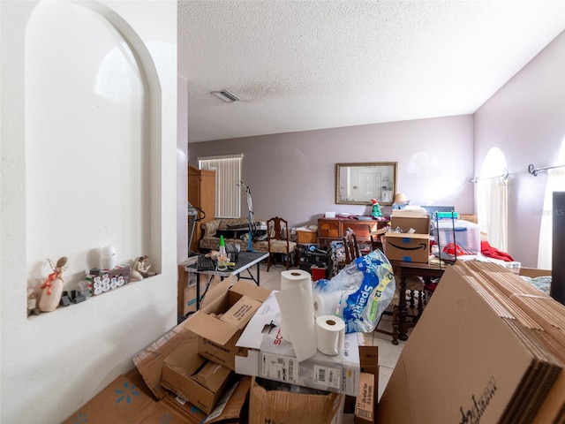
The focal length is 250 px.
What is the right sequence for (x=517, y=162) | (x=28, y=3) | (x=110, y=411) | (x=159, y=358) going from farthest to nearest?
(x=517, y=162) → (x=159, y=358) → (x=110, y=411) → (x=28, y=3)

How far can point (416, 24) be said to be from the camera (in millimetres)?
1989

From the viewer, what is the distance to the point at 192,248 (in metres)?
5.36

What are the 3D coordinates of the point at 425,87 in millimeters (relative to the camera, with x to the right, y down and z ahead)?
(1795, -1563, 3123)

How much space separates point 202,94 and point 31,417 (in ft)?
11.0

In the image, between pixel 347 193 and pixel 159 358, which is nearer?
pixel 159 358

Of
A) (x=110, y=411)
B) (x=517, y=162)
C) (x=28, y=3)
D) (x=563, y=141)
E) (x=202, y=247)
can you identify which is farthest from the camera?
(x=202, y=247)

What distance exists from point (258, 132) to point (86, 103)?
4.59 metres

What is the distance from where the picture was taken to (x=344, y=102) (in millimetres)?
3633

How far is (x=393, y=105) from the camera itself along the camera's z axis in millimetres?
3748

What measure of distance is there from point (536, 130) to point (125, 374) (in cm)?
372

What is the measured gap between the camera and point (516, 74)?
277 cm

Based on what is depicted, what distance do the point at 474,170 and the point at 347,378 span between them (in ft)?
15.0

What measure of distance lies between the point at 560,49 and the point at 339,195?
332cm

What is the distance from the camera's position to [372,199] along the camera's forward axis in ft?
15.6

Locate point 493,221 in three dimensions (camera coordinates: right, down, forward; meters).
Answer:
(2.75, 0.12, 3.26)

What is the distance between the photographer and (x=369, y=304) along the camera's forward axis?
3.88 feet

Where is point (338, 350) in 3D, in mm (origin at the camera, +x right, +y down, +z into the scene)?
(211, 521, 941)

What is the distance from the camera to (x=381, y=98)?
3488 mm

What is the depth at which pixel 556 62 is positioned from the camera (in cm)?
215

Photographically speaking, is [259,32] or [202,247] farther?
[202,247]

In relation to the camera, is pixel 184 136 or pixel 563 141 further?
pixel 184 136

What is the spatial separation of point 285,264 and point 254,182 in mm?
2059
